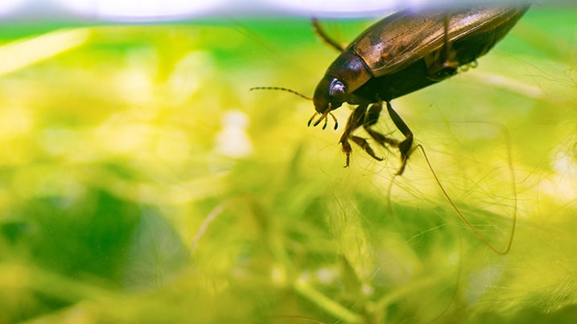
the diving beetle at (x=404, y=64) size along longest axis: 0.030m.
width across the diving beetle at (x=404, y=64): 0.016m.
